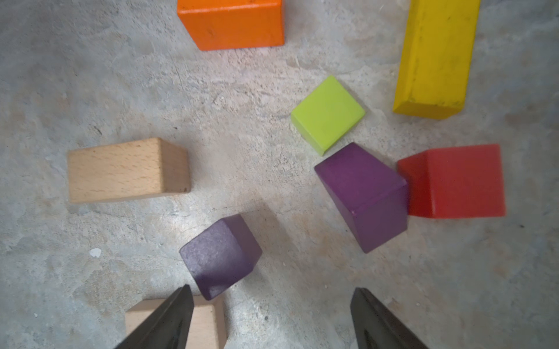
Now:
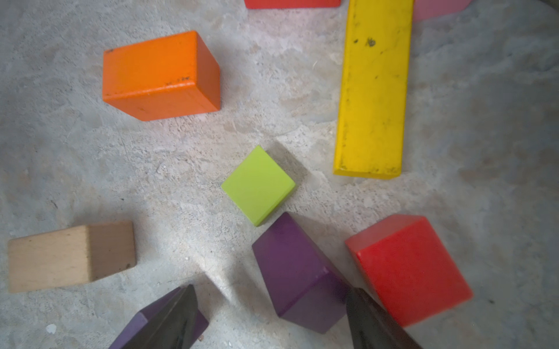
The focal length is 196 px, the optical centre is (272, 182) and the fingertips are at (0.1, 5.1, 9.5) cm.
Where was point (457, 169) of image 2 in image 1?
[504, 113]
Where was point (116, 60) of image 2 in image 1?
out of view
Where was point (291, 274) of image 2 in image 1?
[365, 187]
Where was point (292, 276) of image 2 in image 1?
[366, 188]
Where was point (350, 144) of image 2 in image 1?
[420, 79]
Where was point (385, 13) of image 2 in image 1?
out of view
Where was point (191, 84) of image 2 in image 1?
[276, 5]
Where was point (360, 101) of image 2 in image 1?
[432, 39]
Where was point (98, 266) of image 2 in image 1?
[167, 179]
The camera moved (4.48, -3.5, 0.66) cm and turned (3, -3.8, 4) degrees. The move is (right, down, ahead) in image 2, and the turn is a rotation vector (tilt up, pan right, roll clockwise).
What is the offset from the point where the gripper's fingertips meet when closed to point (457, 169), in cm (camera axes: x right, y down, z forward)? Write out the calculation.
Same point in image 1: (504, 113)
Lens distortion: small
With the camera's turn undone = (504, 113) rotated by (-3, 3.8, -4) degrees = (527, 102)
Parallax in x = 527 - 457 = 70 px
Pixels from centre = 527 - 272 = 255 px
Depth = (focal length × move right - pixels from centre × move ahead) / parallax = (196 × 4.48 - 255 × 0.66) / 70 = (878.08 - 168.3) / 70 = 709.78 / 70 = 10.1 cm
Right of the camera = (x - centre x) × depth / focal length = (457 - 272) × 10.1 / 196 = 9.5 cm
Down from the camera = (y - centre y) × depth / focal length = (169 - 182) × 10.1 / 196 = -0.7 cm
Offset = (right, down, depth) - fingertips = (9.5, -0.7, 10.1) - (0.1, 5.1, 9.5) = (9.4, -5.8, 0.6) cm
Between the fingers? no
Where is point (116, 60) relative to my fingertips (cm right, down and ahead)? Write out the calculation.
Same point in image 1: out of view, so can't triangulate
Depth by eye ≈ 11.1 cm
Right of the camera ≈ -8.9 cm
Down from the camera ≈ -6.5 cm
Offset = (right, down, depth) - fingertips = (-8.9, -6.5, 11.1) - (0.1, 5.1, 9.5) = (-9.0, -11.6, 1.6) cm
Between the fingers? no
